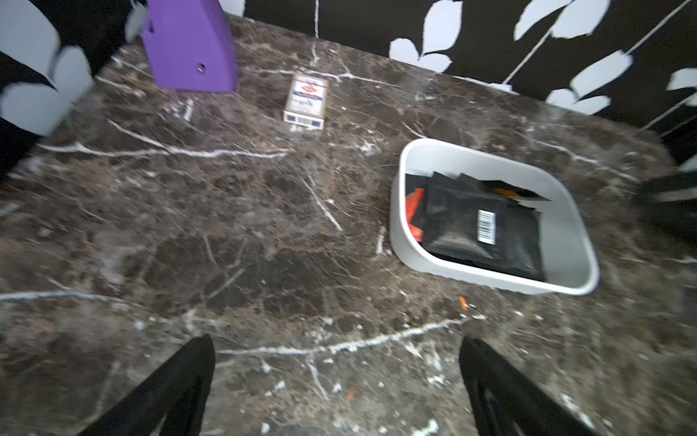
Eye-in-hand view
Q1. From the fingertips, how far forward (along the gripper axis) is the box located at [490, 281]? Roughly is fine. Use a full sentence.
A1. The approach depth from the fingertips to the box located at [490, 281] is about 150 millimetres.

Q2. I need to line up with the box located at [490, 281]. How far sideways? Roughly is fine. Use a full sentence.
A2. The horizontal offset in the image from the tool tip to the box located at [490, 281] is 166 millimetres right.

